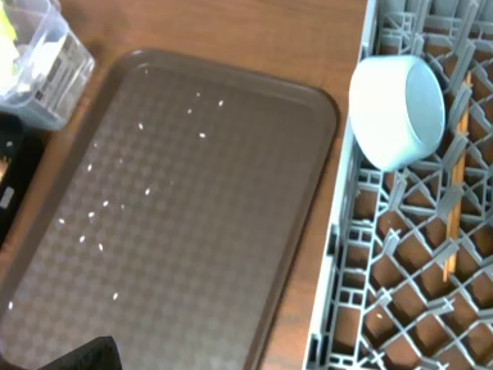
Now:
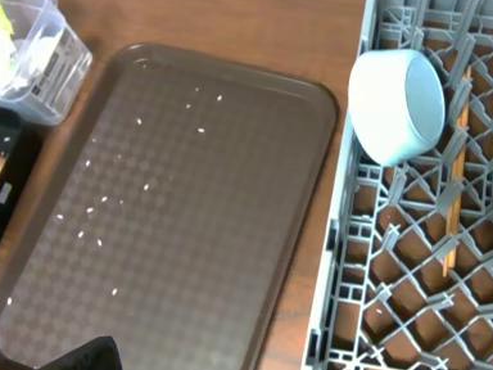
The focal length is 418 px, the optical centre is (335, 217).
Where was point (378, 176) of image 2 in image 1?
[378, 181]
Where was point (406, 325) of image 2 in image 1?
[406, 330]
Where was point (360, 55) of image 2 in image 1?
[360, 61]
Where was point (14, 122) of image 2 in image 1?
[17, 127]
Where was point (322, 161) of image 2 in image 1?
[323, 166]
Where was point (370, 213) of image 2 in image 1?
[370, 218]
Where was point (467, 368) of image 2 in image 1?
out of view
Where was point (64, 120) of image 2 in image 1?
[67, 125]
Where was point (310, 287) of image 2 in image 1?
[310, 291]
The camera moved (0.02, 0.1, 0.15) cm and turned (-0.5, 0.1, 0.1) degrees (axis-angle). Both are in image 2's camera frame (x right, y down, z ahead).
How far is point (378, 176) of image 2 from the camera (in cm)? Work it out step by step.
In image 1: (378, 181)
Lens distortion: small
With the camera's turn undone = (378, 181) rotated by (0.5, -0.1, -0.1) degrees = (377, 177)
Disparity in x = 377 − 378 = -1 px, too small to triangulate
Estimated depth ≈ 47.0 cm
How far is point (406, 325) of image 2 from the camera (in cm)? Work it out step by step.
In image 1: (406, 330)
Lens distortion: small
With the camera's turn undone = (406, 330) rotated by (0.5, -0.1, -0.1) degrees = (405, 326)
Disparity in x = 405 − 406 = -1 px, too small to triangulate
Estimated depth ≈ 42.2 cm
